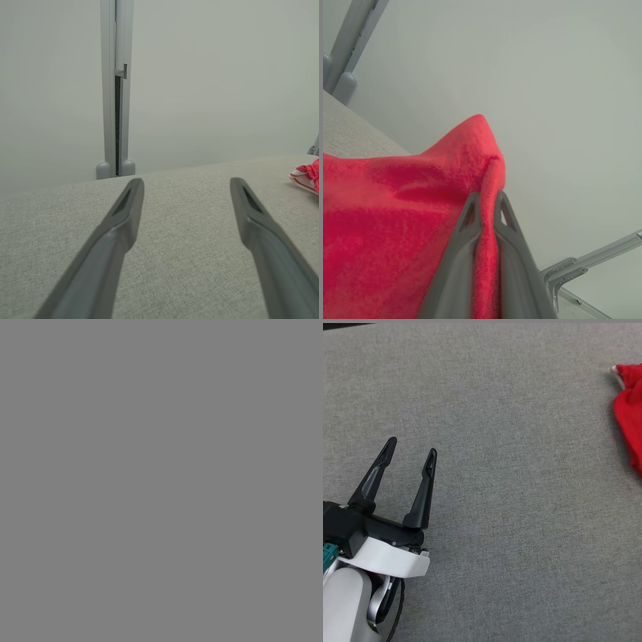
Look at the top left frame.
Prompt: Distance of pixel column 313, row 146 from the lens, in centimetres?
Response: 100.6 cm, roughly.

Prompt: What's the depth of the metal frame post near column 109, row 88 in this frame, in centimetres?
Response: It's about 55.5 cm away.

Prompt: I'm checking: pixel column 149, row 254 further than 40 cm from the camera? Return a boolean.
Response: False

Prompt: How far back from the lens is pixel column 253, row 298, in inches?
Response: Close to 6.0 in.

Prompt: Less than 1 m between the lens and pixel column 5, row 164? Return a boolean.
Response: True

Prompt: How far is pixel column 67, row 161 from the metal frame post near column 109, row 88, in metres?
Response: That's roughly 0.213 m.

